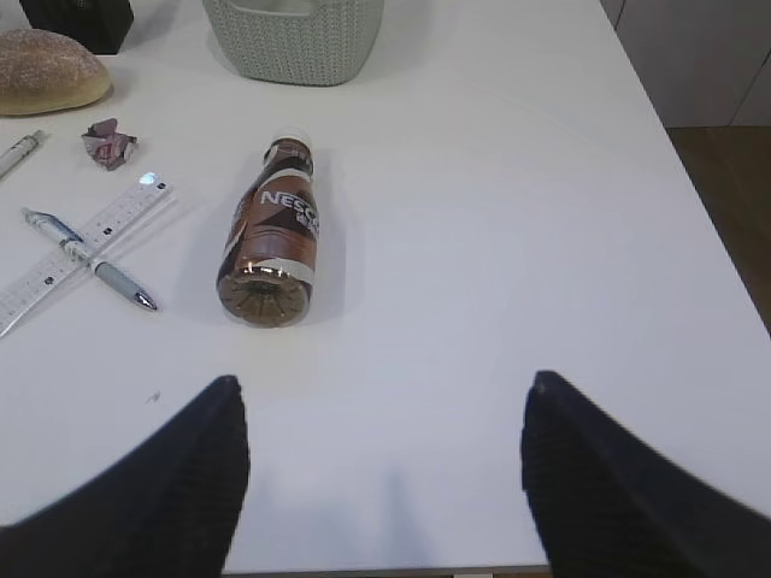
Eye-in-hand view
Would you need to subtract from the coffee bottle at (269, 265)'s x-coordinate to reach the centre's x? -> no
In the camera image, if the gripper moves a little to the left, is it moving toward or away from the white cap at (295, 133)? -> toward
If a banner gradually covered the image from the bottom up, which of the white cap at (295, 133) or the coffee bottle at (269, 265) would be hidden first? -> the coffee bottle
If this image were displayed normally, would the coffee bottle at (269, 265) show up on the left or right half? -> left
